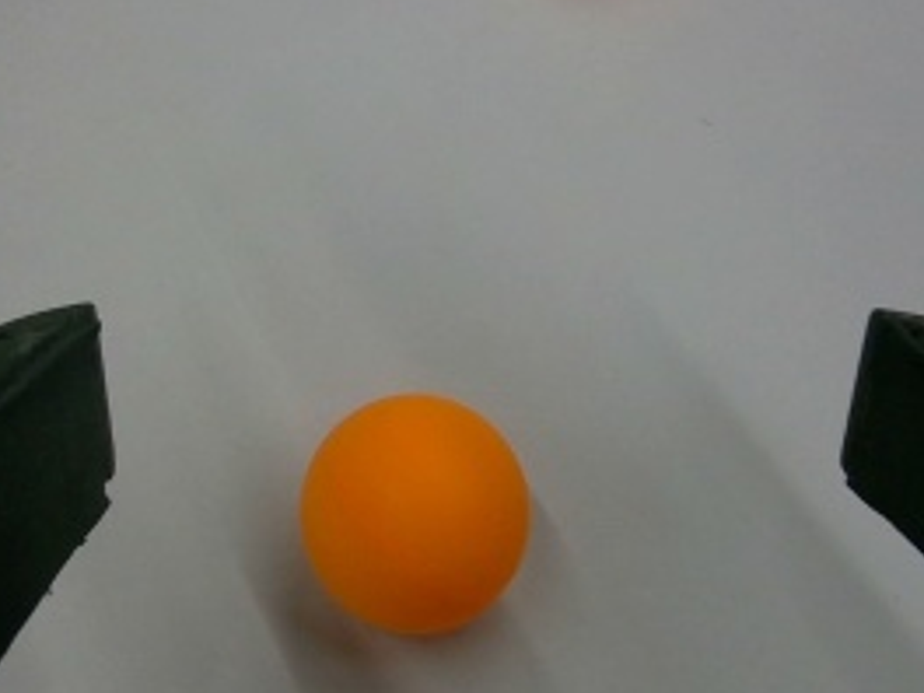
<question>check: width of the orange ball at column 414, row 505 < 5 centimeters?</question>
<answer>Yep</answer>
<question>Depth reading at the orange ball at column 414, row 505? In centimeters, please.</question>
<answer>11.8 centimeters</answer>
